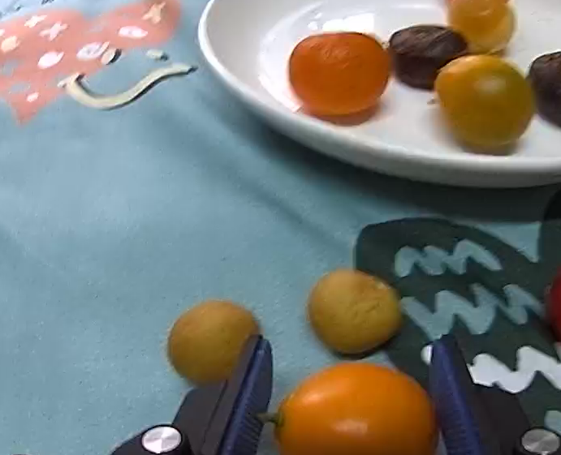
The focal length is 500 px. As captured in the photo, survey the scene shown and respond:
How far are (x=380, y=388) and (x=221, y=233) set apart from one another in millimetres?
100

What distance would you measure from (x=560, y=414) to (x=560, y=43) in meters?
0.235

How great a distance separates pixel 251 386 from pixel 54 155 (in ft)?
0.563

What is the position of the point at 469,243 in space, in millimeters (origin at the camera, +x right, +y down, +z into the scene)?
(69, 6, 174)

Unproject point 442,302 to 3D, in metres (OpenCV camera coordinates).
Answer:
(0.052, 0.024, 0.154)

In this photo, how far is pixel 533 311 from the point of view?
153 millimetres

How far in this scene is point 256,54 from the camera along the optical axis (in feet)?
0.841

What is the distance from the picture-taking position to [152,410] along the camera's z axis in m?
0.141

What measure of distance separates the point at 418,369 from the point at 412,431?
2.13 inches

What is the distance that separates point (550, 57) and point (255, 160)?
0.148m

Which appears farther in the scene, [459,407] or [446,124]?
[446,124]

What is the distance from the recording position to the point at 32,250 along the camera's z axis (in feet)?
0.603

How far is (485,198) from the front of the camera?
187 millimetres

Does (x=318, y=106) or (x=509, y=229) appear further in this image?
(x=318, y=106)

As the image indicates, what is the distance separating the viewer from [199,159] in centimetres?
21.0

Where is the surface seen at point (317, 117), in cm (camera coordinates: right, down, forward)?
(1.6, -4.8, 21.4)

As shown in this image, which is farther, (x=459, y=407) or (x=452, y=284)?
(x=452, y=284)

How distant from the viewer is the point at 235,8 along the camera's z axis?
26.4 cm

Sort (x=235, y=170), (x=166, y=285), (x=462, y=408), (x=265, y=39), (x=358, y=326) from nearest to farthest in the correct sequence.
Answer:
(x=462, y=408), (x=358, y=326), (x=166, y=285), (x=235, y=170), (x=265, y=39)

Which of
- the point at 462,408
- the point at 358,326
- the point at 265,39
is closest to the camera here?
the point at 462,408

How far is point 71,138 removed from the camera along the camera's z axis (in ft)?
0.753

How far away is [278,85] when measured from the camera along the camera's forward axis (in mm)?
238

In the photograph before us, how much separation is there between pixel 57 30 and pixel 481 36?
272 millimetres
